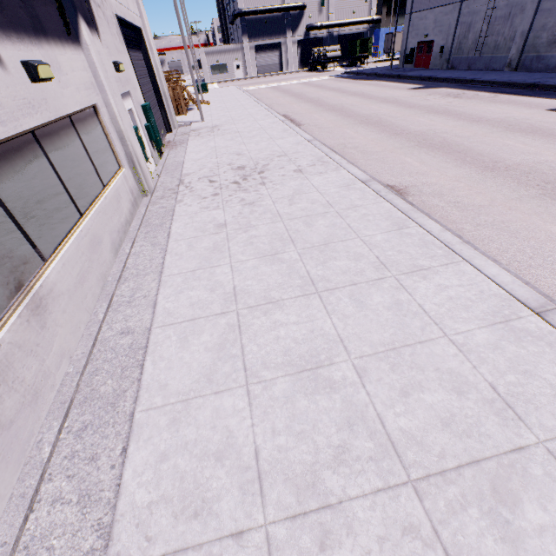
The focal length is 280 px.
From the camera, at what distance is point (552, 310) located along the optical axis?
3.55m

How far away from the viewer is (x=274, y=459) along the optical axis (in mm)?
2576

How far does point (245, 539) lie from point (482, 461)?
209cm

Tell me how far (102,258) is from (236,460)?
4451 millimetres

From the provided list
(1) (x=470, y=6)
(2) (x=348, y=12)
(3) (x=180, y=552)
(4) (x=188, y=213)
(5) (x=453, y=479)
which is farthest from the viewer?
(2) (x=348, y=12)

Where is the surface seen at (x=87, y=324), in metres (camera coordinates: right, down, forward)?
(-2.98, 0.73, 4.34)

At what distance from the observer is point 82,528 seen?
2.43 meters

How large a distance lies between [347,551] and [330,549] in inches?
4.7

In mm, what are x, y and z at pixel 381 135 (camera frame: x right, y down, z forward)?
(4481, -6169, 12000)

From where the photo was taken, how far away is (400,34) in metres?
48.1

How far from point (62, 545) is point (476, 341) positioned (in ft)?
15.0

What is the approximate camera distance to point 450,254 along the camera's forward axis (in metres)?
4.67

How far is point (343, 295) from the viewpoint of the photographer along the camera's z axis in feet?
13.7

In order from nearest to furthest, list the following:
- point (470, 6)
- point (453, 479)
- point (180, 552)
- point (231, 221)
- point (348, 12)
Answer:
point (180, 552), point (453, 479), point (231, 221), point (470, 6), point (348, 12)

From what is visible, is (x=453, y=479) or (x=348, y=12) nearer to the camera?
(x=453, y=479)

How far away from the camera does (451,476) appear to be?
2.35 m

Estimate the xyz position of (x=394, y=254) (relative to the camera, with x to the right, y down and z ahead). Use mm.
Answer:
(2028, -400, 4824)

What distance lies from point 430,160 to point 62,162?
9.82 m

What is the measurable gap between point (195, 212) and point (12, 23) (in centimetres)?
402

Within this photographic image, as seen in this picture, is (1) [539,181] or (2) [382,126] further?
(2) [382,126]

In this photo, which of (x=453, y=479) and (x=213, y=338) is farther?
(x=213, y=338)

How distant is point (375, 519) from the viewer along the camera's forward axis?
7.16 feet

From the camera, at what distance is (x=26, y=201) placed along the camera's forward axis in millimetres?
3781
